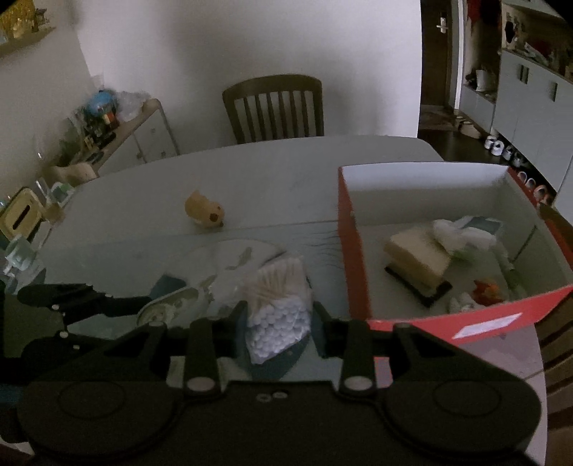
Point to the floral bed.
I don't see a floral bed.

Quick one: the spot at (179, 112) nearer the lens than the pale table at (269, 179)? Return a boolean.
False

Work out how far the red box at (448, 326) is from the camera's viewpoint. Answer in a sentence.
The camera sees the red box at (448, 326) at a depth of 0.186 m.

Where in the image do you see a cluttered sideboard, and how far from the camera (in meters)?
(118, 133), 0.915 m

